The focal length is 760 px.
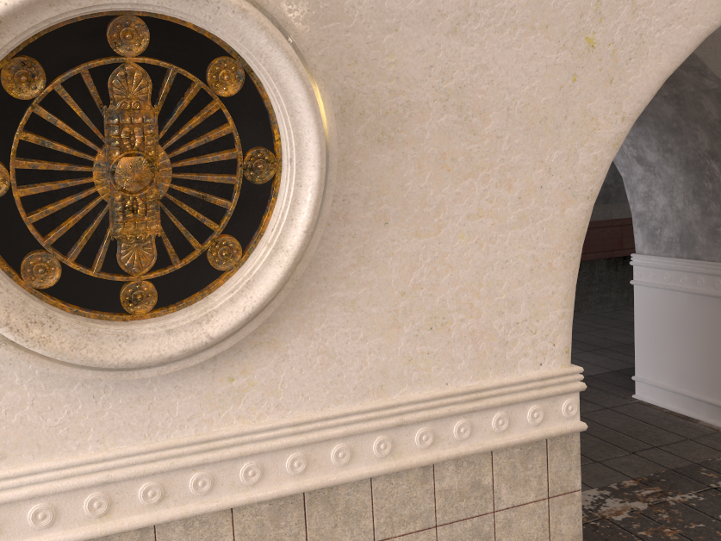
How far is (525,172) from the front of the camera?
2710 mm

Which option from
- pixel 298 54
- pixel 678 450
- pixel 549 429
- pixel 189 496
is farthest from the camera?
pixel 678 450

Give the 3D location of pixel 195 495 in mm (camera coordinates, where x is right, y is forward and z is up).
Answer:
(-531, 2459, -722)

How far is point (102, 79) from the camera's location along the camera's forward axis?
2.45m

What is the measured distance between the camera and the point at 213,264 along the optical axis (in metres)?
2.33

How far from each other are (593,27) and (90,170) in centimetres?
168

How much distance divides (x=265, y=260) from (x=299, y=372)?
44cm

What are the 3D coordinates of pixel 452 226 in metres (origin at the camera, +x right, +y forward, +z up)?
(0.32, 2.67, 0.15)

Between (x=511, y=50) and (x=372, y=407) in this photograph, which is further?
(x=372, y=407)

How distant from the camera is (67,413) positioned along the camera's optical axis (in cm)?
227

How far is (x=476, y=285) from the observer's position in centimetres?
277

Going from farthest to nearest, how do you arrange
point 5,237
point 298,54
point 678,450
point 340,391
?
point 678,450
point 340,391
point 5,237
point 298,54

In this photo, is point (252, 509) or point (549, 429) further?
point (549, 429)

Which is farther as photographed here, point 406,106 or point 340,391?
point 340,391

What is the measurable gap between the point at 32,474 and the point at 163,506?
41cm

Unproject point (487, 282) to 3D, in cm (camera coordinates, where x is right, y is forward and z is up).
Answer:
(46, 279, -4)

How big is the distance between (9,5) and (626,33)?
6.39 ft

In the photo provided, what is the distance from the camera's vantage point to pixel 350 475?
2.66m

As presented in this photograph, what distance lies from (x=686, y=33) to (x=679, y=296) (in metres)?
3.73

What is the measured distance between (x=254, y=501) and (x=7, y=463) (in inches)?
30.4

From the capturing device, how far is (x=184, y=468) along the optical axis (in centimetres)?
242

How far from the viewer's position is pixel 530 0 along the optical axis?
239 cm

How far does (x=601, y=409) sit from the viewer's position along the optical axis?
632 centimetres
